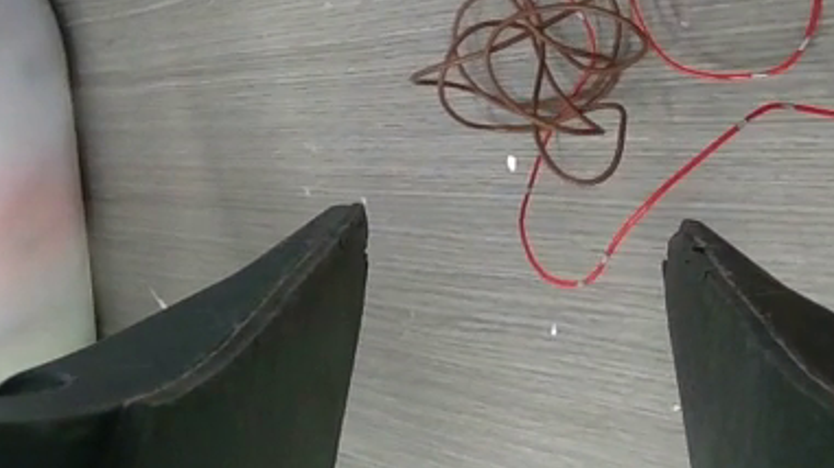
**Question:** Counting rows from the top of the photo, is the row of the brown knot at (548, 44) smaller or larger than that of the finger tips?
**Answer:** smaller

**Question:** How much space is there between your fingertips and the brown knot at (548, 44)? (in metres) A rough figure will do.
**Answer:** 0.13

